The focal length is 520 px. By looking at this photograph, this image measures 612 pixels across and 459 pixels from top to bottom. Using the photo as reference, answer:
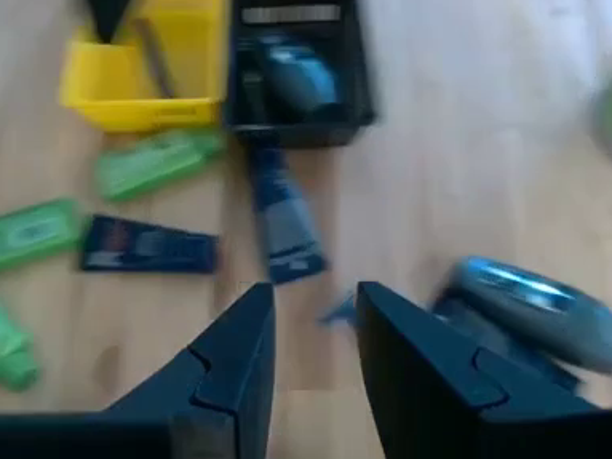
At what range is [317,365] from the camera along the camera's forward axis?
0.347m

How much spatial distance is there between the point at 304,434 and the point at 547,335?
0.528ft

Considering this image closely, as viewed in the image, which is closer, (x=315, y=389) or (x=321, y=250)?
(x=315, y=389)

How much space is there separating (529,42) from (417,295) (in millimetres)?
258

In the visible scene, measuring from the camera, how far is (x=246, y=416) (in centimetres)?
6.5

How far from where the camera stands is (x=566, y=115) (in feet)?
1.411

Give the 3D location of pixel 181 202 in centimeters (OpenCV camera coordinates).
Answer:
(-9.5, -2.1, 38.9)

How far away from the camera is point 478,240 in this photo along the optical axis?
38.5 centimetres

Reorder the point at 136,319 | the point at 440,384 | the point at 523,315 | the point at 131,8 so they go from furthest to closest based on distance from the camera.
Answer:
1. the point at 136,319
2. the point at 523,315
3. the point at 131,8
4. the point at 440,384

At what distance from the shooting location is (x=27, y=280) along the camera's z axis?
1.185 feet

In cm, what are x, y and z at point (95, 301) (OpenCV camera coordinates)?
(-14.9, 5.1, 35.8)

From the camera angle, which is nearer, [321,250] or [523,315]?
[523,315]

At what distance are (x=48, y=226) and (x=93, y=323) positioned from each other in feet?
0.248

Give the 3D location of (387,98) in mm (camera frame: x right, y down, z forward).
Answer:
(67, -109, 432)

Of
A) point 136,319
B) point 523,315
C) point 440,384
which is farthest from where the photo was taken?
point 136,319

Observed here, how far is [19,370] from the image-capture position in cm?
31.9

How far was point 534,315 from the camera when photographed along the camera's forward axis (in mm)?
327

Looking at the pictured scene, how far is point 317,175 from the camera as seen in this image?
15.82 inches

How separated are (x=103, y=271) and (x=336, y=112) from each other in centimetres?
20.5

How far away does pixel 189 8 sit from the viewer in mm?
451

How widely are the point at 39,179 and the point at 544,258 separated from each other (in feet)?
1.263

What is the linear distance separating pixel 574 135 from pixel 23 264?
0.436m

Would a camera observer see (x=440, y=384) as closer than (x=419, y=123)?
Yes
